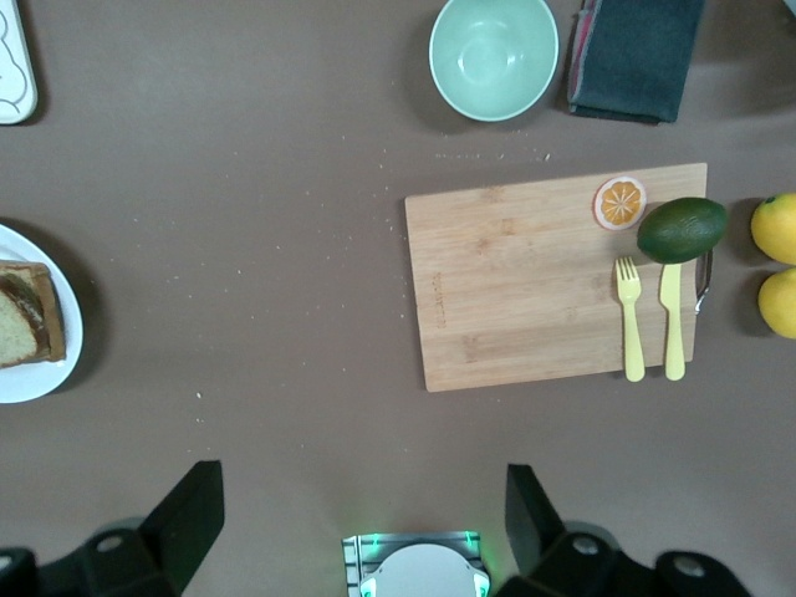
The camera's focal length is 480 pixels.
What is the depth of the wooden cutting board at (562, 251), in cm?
57.8
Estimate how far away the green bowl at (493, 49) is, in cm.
45.0
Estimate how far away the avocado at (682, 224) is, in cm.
48.8
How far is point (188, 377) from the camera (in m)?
0.599
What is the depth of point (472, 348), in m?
0.573
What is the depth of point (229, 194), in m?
0.530
